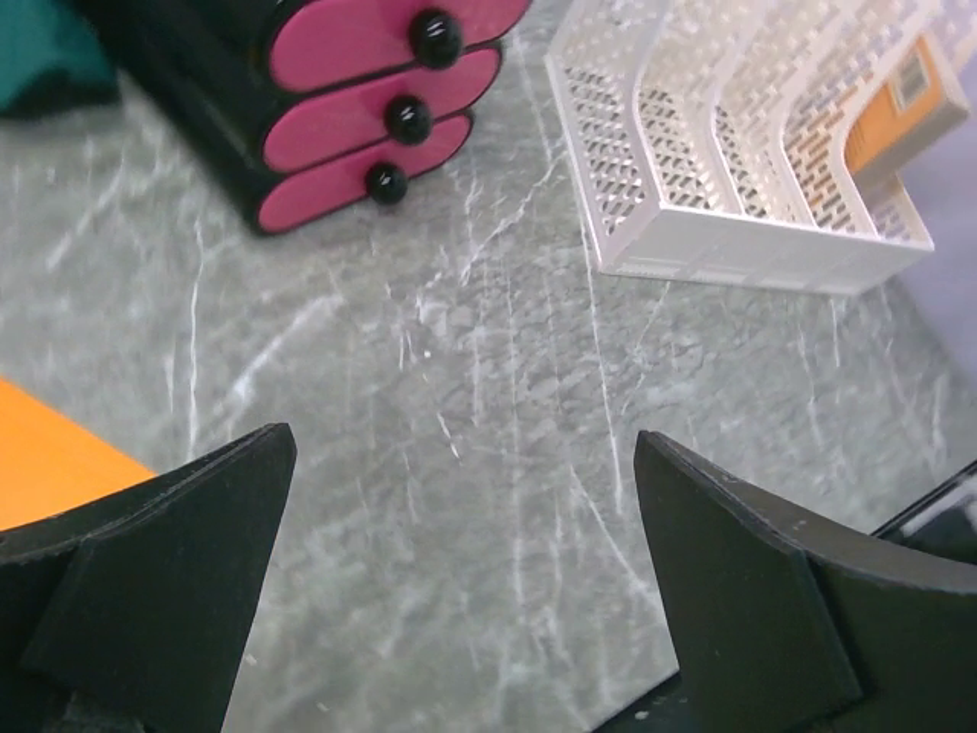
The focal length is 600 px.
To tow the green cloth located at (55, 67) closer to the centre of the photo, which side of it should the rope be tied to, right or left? right
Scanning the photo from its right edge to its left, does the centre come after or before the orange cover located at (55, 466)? before
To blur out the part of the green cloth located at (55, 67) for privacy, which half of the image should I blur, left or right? left
